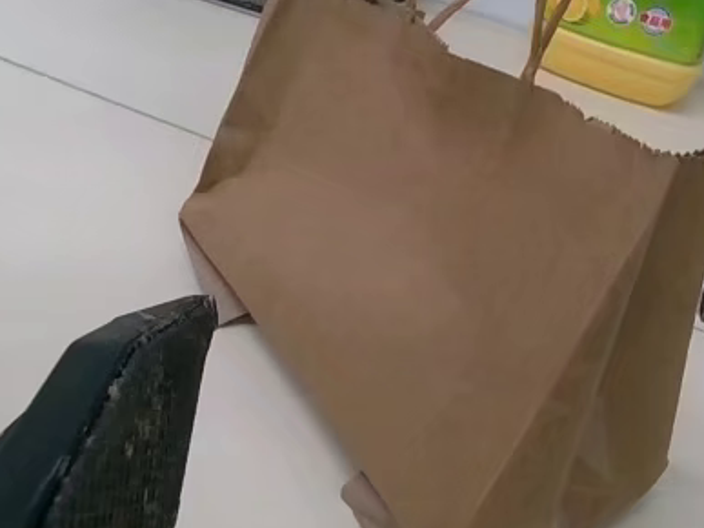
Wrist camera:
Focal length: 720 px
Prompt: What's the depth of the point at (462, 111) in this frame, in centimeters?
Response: 21.4 cm

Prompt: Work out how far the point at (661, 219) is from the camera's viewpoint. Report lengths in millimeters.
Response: 164 mm

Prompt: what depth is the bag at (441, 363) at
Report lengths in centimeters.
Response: 20.9 cm

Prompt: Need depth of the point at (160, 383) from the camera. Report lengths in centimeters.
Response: 8.3 cm

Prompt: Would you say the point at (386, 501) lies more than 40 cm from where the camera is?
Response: no

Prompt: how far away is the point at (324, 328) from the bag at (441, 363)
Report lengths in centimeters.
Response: 5.5 cm

